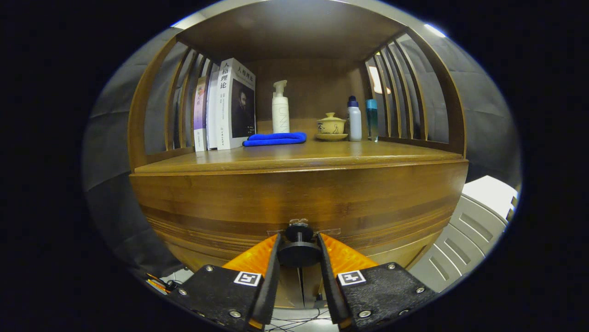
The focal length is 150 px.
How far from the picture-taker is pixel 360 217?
13.2 centimetres

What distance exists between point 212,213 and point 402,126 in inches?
17.11

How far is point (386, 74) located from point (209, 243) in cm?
59.0

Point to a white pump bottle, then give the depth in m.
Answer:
(280, 108), 0.341 m

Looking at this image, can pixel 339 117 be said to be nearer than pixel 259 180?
No

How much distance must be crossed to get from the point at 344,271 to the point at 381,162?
0.109 meters

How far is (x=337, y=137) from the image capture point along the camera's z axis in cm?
34.4

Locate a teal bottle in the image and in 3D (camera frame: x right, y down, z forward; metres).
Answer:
(372, 117), at (0.209, -0.176, 0.366)

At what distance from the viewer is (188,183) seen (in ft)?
0.405

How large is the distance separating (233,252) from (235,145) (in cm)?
25.0

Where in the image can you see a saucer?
[332,138]

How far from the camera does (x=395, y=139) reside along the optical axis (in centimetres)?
33.4

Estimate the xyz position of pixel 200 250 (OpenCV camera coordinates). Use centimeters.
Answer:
(-12.9, 11.7, 14.0)

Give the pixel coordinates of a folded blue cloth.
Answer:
(274, 139)

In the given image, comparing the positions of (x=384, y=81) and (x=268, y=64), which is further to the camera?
(x=268, y=64)

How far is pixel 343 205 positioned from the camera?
0.128m

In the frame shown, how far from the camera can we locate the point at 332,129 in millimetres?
341

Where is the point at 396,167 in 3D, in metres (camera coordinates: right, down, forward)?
(0.093, -0.005, 0.121)

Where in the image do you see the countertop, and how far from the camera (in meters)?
(298, 159), 0.130 meters

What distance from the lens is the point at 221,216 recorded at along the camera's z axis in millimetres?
130

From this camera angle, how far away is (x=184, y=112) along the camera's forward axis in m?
0.250

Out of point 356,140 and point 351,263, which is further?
point 356,140
